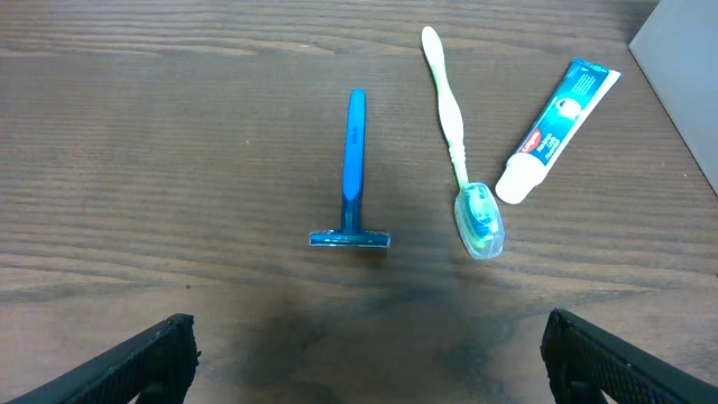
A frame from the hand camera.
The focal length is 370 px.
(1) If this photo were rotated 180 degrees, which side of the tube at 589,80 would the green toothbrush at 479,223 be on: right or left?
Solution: Right.
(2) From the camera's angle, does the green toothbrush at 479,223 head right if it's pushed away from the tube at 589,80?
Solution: No.
